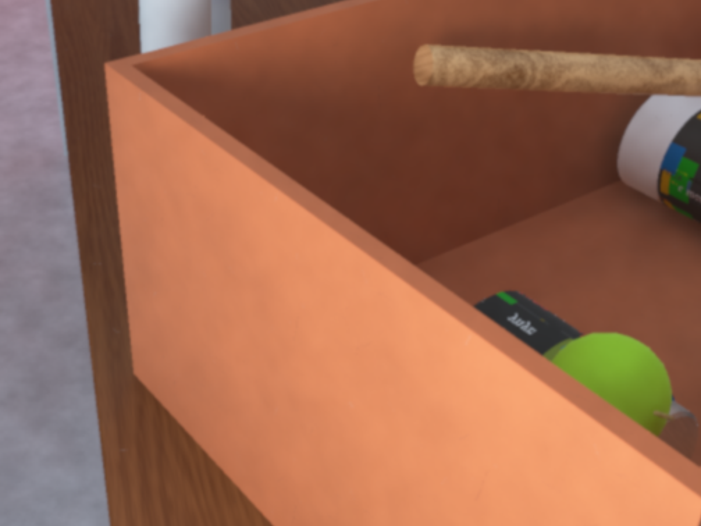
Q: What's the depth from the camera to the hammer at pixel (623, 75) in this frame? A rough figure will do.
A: Roughly 0.75 m
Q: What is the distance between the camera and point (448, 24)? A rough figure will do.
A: Roughly 0.75 m
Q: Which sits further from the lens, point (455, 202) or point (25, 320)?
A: Point (25, 320)
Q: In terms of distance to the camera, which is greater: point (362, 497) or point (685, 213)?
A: Point (685, 213)
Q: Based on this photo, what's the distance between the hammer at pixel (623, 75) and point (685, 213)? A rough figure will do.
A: Roughly 0.19 m
